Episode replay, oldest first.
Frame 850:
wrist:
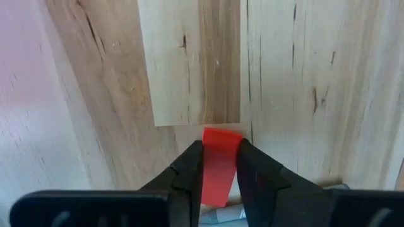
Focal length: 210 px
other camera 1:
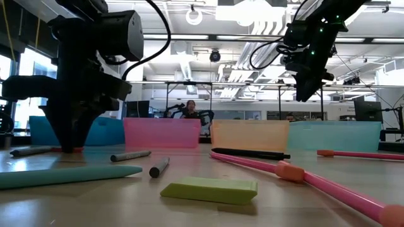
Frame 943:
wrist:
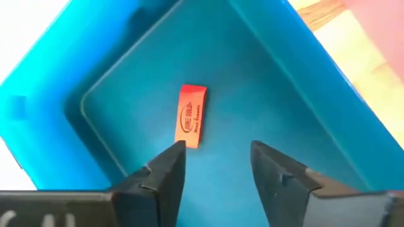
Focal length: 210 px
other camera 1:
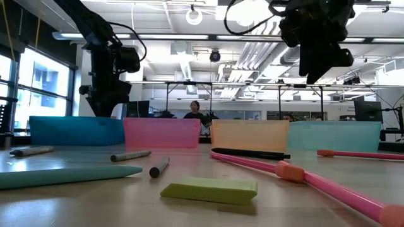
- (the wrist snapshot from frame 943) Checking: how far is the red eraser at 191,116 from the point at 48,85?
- Roughly 0.115 metres
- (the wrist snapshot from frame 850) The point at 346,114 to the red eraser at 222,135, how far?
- Roughly 0.058 metres
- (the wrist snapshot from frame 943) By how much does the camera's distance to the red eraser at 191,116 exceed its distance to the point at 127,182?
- Roughly 0.103 metres
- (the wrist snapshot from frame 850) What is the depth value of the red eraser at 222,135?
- Roughly 0.095 metres
